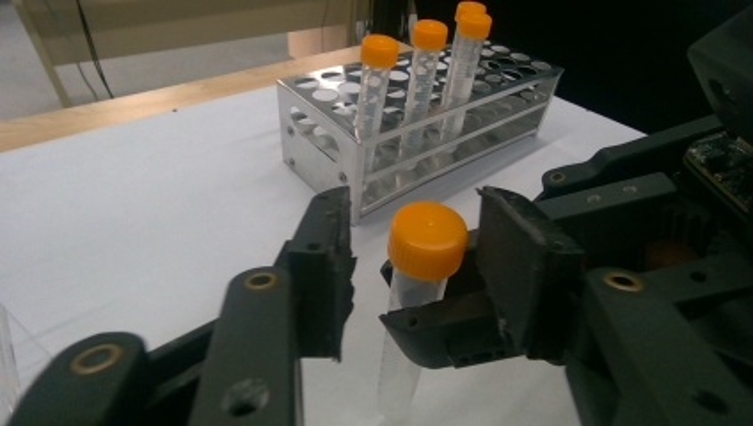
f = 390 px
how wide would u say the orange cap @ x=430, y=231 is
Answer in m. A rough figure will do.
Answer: 0.02 m
